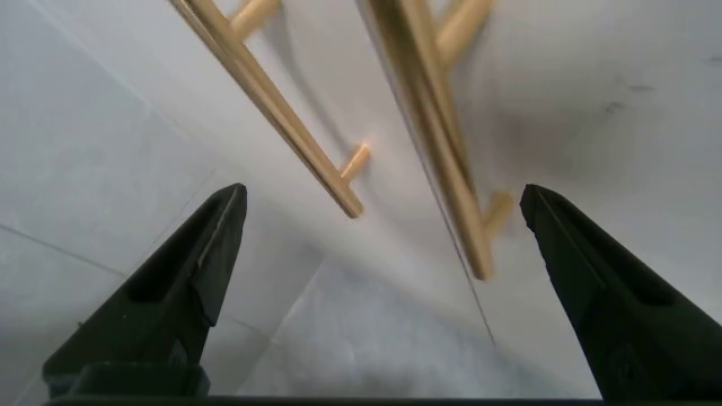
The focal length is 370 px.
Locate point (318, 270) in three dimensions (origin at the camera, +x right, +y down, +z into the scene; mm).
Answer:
(-91, 156, 844)

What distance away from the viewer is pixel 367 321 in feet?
2.42

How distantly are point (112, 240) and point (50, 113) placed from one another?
19.2cm

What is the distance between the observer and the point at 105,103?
0.48 metres

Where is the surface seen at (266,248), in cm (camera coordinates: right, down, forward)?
(-18.1, 9.2, 72.9)

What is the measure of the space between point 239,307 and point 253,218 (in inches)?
7.66

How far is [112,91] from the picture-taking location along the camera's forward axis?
1.585ft

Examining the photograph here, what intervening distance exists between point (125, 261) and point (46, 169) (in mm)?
171

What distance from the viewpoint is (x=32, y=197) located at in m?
0.47

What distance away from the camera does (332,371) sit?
0.72m

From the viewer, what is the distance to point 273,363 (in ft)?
2.54

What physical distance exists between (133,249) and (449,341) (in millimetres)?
549

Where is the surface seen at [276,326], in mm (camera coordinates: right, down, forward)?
(-181, 276, 818)

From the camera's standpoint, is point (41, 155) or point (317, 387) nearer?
point (41, 155)

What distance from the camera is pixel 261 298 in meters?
0.76

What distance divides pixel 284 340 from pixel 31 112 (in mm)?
583

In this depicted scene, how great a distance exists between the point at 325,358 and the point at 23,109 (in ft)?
2.01

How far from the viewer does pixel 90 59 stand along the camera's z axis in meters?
0.46

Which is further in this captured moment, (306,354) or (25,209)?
(306,354)

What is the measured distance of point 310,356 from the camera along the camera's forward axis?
29.45 inches

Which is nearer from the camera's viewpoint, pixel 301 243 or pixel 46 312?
pixel 46 312
